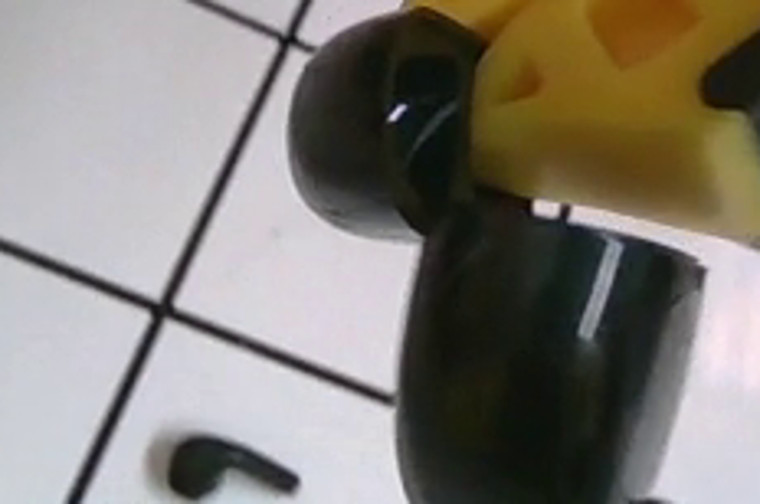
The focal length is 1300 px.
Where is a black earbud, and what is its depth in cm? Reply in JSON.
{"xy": [201, 459], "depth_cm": 31.3}
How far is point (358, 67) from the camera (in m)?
0.118
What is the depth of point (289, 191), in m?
0.374
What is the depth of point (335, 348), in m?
0.353
